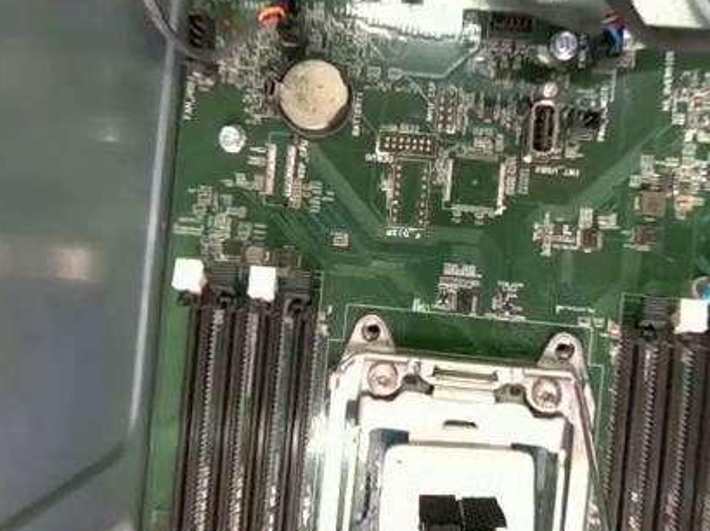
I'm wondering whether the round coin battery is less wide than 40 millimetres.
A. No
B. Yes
B

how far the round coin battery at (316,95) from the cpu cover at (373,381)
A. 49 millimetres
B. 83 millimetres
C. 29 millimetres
B

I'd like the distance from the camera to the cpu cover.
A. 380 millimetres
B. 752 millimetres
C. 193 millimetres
C

